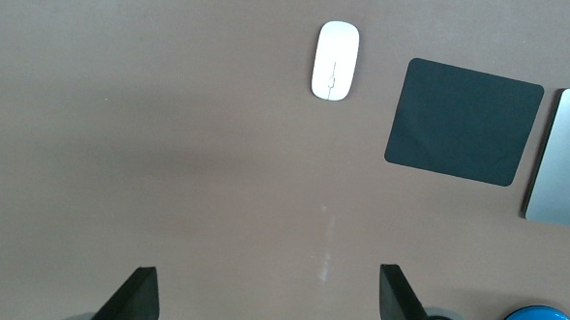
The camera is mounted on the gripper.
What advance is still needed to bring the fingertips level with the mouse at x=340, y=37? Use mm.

Estimated 386 mm.

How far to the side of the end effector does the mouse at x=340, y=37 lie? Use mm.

Probably 75 mm right.

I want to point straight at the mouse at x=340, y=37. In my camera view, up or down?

The gripper should go up.

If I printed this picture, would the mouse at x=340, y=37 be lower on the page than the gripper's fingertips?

No.

